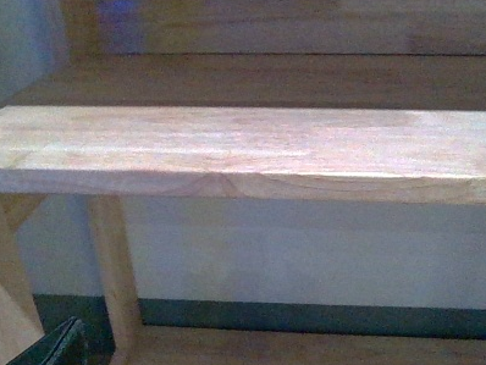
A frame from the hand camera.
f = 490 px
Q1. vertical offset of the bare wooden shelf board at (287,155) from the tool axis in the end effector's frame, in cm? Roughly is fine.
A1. down 4 cm

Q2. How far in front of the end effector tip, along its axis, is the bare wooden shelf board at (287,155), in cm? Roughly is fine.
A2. about 19 cm

